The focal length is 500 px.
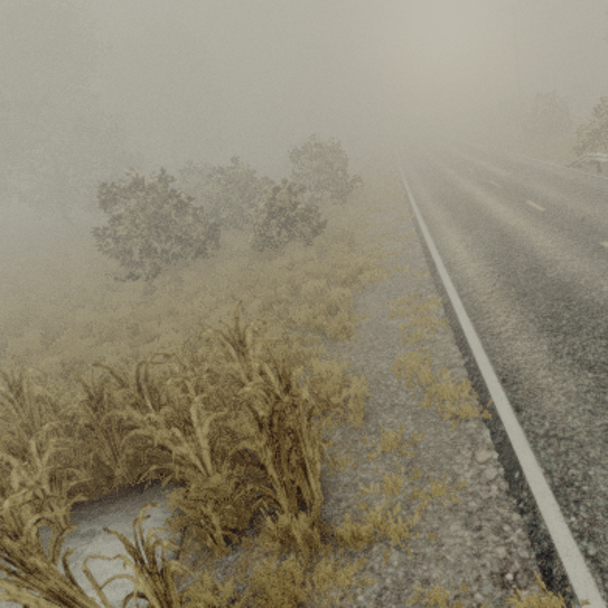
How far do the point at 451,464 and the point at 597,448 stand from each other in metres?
1.56

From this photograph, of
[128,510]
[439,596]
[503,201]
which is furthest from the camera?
[503,201]

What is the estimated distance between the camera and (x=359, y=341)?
9348 mm

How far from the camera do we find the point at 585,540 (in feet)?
13.5

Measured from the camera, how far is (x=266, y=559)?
17.2 feet

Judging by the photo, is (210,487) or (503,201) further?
(503,201)

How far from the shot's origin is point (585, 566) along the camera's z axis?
3.92 meters

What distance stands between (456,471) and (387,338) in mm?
3833

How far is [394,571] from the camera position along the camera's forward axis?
465 cm

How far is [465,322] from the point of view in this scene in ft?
28.1

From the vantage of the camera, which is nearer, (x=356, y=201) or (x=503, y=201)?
(x=503, y=201)

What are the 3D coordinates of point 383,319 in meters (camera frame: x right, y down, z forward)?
(1.65, 0.28, 10.02)

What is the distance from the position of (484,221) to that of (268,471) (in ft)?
39.4

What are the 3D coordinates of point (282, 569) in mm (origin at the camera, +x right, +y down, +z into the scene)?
(-147, 2365, 4845)

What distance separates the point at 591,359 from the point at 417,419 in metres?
2.49

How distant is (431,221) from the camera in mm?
16485

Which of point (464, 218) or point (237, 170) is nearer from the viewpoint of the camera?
point (464, 218)

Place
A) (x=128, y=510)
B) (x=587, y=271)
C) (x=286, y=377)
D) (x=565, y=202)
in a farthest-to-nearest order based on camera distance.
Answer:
1. (x=565, y=202)
2. (x=587, y=271)
3. (x=128, y=510)
4. (x=286, y=377)
